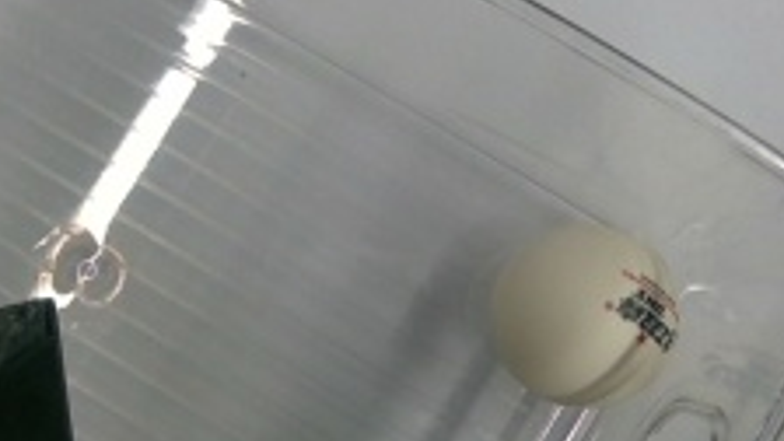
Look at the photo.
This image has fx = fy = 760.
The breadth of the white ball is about 0.038m.
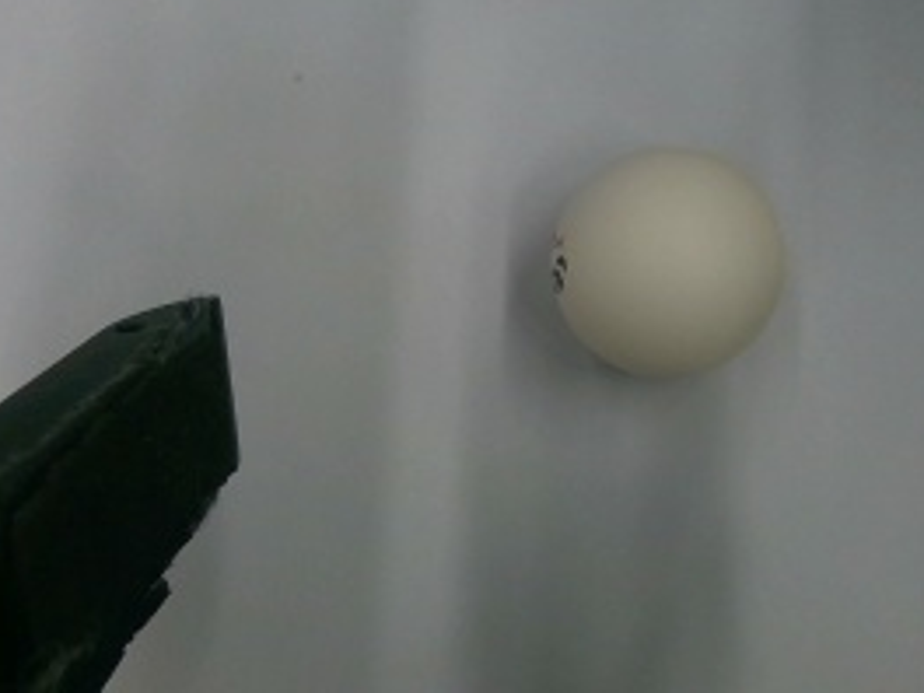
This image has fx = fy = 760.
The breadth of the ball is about 0.038m.
